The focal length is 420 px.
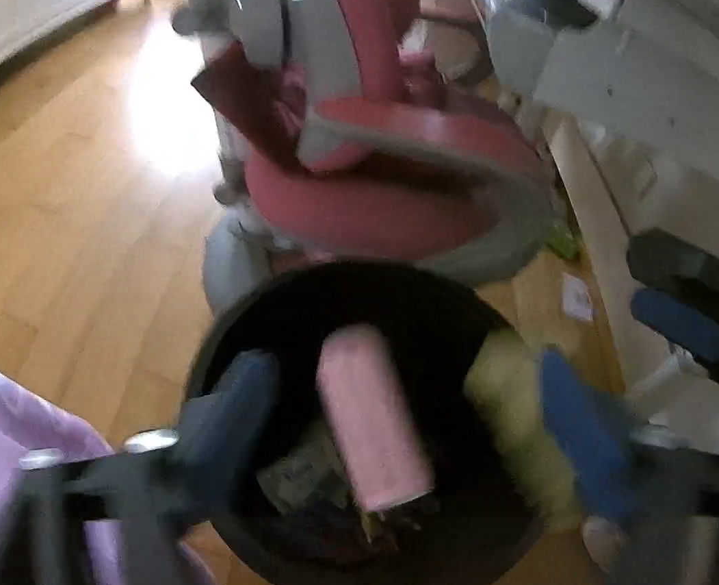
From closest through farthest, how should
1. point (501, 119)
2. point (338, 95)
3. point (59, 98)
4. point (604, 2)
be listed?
point (604, 2), point (338, 95), point (501, 119), point (59, 98)

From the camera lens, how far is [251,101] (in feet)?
1.423

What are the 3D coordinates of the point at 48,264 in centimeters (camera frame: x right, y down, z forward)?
(-73.1, -3.9, 78.8)

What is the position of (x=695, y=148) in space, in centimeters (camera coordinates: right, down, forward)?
(27.5, -11.2, 25.0)

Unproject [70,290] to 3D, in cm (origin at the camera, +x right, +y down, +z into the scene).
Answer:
(-63.8, 1.5, 77.0)

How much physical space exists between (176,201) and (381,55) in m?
0.823

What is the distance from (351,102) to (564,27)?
18.4cm

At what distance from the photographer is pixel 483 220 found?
1.485ft

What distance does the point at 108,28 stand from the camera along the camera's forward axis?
5.204 feet

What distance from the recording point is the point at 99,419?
63.6cm

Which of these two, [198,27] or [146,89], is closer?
[198,27]

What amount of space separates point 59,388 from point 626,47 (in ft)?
3.106

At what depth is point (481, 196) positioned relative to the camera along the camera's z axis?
0.477 metres

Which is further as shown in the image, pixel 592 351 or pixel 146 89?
pixel 146 89

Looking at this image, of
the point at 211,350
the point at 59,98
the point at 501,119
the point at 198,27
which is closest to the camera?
the point at 211,350

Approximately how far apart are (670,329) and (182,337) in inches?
31.20

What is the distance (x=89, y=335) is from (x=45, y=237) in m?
0.334

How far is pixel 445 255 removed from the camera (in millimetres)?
418

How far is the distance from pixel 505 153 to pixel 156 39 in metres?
1.959

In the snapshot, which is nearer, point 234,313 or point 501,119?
point 234,313

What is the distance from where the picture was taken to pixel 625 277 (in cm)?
68.0

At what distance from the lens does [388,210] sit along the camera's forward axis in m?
0.463

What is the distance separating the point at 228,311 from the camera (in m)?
0.308
